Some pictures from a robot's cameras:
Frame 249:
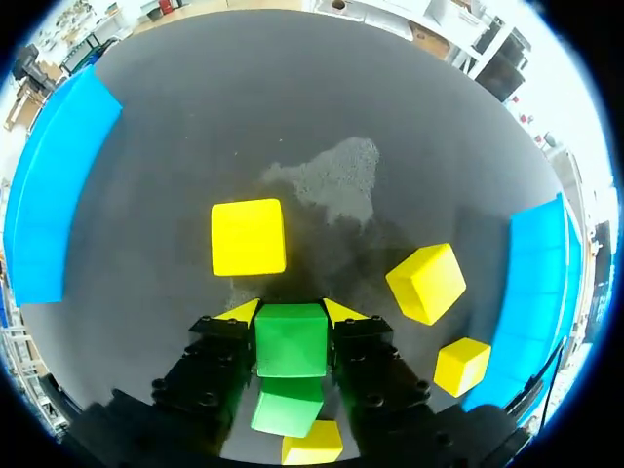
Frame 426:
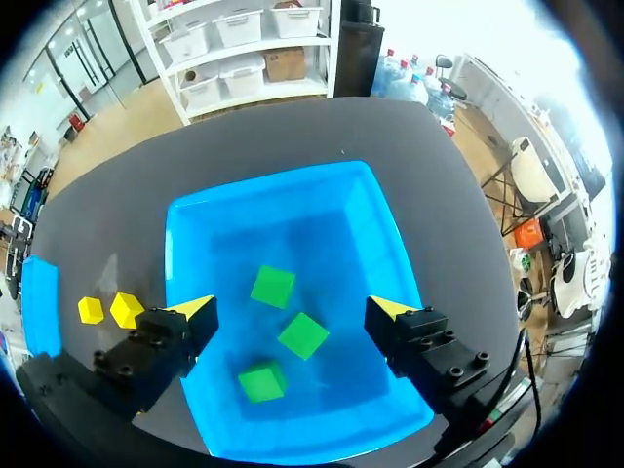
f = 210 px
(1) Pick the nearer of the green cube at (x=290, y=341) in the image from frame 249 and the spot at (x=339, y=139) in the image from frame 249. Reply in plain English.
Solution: Should be the green cube at (x=290, y=341) in the image from frame 249.
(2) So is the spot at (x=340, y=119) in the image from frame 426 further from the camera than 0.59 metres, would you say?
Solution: no
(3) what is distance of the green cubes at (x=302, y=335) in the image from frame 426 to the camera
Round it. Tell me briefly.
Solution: 0.14 metres or so.
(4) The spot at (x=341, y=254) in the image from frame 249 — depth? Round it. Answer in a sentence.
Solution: The spot at (x=341, y=254) in the image from frame 249 sits about 0.11 metres away.
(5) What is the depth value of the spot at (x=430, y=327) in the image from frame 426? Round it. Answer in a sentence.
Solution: It's about 0.07 metres away.
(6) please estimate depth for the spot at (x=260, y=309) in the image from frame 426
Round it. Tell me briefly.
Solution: Around 0.18 metres.
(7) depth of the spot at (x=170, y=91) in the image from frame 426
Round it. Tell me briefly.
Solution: Maybe 0.94 metres.
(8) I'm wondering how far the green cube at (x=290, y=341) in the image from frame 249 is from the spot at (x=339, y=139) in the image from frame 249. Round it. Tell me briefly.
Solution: approx 0.11 metres
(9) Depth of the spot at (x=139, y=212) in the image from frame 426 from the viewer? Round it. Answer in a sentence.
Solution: It's about 0.23 metres away.
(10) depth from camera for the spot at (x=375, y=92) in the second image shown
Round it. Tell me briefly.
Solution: 1.24 metres from the camera.
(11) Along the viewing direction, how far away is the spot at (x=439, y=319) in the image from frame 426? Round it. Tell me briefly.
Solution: Somewhere near 0.07 metres.
